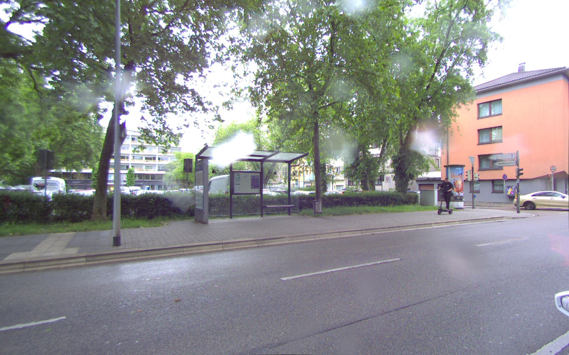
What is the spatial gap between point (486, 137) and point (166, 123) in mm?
33161

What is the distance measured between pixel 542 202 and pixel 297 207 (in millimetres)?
19272

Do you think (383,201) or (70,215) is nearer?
(70,215)

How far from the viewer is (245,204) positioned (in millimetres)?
15403

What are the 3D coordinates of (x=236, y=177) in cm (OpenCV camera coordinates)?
(-221, -8, 1302)

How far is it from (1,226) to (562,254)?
600 inches

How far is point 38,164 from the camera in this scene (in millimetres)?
11746

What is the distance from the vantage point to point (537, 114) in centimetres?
2809

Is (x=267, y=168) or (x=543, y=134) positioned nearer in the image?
(x=543, y=134)

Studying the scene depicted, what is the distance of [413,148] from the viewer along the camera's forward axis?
20.4m

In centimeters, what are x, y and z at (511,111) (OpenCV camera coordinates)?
(2293, -668, 2983)

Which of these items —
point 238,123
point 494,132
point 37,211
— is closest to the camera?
point 37,211

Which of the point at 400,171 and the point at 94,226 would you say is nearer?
the point at 94,226

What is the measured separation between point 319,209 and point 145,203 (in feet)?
26.1

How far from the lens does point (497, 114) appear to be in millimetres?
30818

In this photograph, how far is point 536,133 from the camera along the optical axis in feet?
92.3

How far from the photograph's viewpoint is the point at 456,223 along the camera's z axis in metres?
12.5

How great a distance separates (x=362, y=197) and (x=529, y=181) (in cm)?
2113

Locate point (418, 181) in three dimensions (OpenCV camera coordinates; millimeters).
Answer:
(17696, 270, 39090)

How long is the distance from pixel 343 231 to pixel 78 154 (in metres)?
57.2

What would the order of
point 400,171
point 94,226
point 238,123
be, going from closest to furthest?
point 94,226 < point 400,171 < point 238,123

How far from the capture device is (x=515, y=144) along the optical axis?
29.5m

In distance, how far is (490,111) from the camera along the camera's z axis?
3169 cm
